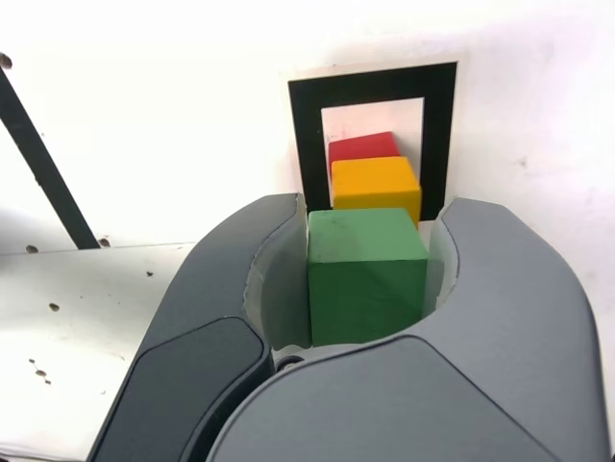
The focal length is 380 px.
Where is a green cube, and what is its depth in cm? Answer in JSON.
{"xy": [366, 274], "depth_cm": 11.9}
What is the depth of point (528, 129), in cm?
23.1
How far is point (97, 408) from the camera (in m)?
0.438
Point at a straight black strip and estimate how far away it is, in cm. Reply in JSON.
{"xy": [38, 159], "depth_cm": 25.7}
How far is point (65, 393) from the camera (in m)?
0.422
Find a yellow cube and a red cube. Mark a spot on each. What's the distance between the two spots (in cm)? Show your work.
Yellow cube: at (377, 187), depth ≈ 18.0 cm
Red cube: at (362, 147), depth ≈ 22.9 cm
Gap across the image ≈ 3.0 cm
Depth gap = 22.9 - 18.0 = 4.9 cm
Straight-line distance = sqrt(gap across the image^2 + depth gap^2) = sqrt(3.0^2 + 4.9^2) = 5.7 cm
